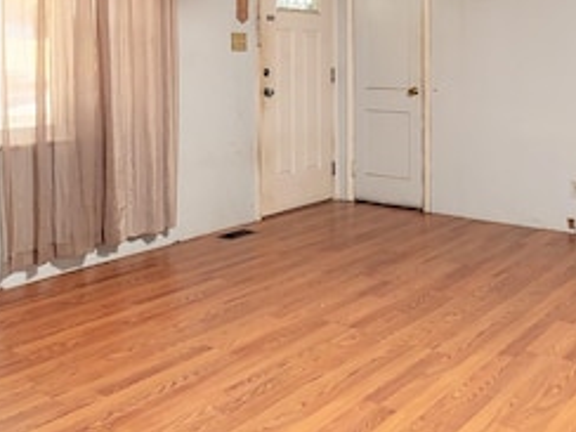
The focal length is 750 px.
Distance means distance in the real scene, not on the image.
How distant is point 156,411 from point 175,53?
2.73 m

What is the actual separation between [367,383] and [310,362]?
12.0 inches

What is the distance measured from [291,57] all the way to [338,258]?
6.54 ft

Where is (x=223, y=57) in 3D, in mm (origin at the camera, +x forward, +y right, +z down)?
(5336, -477, -1156)

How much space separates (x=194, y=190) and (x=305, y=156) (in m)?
1.35

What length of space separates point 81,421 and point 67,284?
1.73m

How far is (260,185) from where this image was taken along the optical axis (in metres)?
5.84

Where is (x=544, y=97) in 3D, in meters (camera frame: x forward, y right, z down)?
(5.46, 1.86, -0.87)

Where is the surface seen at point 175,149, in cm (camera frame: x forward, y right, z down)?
(499, -76, -45)

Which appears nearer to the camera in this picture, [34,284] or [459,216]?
[34,284]

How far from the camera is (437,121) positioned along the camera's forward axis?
19.7ft

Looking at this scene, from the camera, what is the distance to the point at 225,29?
17.5 ft

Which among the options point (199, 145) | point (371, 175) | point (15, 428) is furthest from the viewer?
point (371, 175)

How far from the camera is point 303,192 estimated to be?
632 centimetres

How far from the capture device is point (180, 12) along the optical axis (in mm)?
4974

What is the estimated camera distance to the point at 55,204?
423cm

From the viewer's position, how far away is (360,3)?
20.8 feet

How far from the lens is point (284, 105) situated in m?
6.00

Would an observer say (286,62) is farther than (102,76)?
Yes

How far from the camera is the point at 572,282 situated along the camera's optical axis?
427 centimetres

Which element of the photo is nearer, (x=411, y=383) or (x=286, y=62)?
(x=411, y=383)

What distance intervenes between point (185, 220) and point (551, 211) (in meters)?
2.66

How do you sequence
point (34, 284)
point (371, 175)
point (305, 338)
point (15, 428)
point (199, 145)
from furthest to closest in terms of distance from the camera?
point (371, 175)
point (199, 145)
point (34, 284)
point (305, 338)
point (15, 428)
